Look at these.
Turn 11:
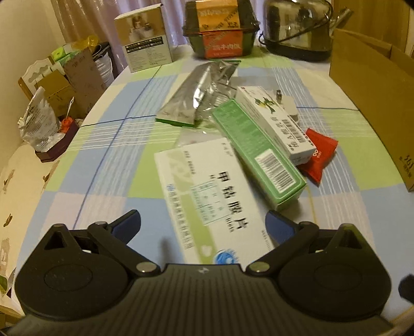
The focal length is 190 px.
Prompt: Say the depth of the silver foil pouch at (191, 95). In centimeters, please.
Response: Approximately 29.7 cm

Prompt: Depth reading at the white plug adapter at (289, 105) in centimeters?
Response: Approximately 25.8 cm

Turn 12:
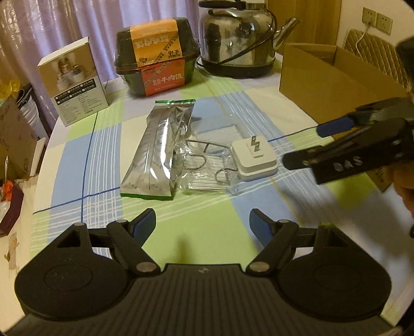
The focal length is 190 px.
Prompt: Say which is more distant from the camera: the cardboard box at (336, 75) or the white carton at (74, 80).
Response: The white carton

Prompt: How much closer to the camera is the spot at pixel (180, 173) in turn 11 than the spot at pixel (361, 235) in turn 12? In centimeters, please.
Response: 3.1 cm

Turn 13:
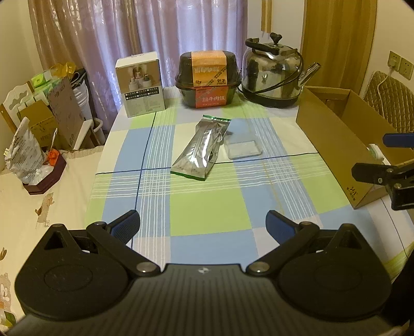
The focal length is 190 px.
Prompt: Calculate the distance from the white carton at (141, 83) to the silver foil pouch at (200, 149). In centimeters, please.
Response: Approximately 30.1 cm

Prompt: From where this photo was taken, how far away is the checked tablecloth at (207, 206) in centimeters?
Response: Approximately 37.0 cm

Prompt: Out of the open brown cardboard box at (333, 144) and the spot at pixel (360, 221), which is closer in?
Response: The spot at pixel (360, 221)

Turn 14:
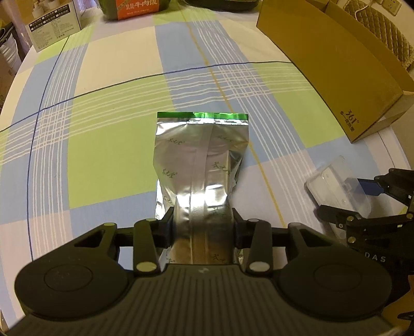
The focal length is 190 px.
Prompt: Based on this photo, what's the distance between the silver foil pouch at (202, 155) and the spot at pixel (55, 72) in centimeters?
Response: Approximately 34.3 cm

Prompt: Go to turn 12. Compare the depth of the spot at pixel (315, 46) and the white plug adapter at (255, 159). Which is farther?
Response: The spot at pixel (315, 46)

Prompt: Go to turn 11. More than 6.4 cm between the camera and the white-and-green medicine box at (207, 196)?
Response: Yes

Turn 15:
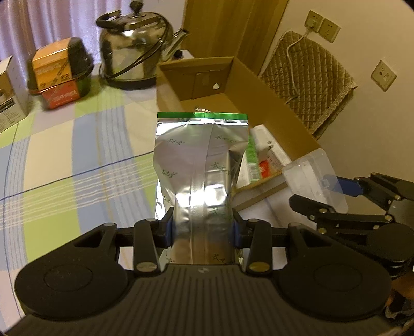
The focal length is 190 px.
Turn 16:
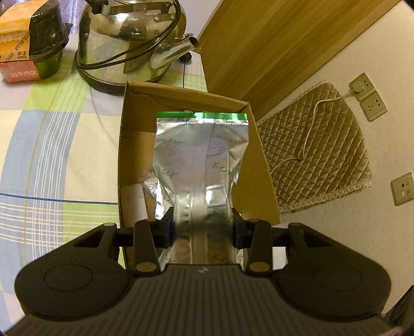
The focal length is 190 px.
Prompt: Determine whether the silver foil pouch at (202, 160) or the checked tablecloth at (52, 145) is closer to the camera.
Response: The silver foil pouch

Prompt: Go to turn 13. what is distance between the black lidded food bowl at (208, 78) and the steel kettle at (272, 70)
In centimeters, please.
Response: Approximately 21.3 cm

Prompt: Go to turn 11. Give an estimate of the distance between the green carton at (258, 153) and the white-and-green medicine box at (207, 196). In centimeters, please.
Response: Approximately 5.8 cm

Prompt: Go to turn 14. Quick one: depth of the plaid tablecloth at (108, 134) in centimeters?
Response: Approximately 21.3 cm

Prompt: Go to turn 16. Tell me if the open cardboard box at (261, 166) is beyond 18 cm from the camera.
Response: Yes

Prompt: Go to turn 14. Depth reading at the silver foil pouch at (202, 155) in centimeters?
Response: Approximately 15.2 cm

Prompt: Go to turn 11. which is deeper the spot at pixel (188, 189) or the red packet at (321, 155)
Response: The red packet at (321, 155)

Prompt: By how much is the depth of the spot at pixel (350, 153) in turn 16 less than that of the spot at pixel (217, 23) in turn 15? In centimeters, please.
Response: 14.3 cm

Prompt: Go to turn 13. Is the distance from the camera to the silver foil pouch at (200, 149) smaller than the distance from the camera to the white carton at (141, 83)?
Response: Yes

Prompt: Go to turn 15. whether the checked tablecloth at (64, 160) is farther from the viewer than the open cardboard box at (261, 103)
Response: No

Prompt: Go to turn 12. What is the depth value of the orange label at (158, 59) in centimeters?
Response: Approximately 36.4 cm

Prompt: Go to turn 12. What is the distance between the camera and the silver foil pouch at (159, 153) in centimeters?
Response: Approximately 26.3 cm

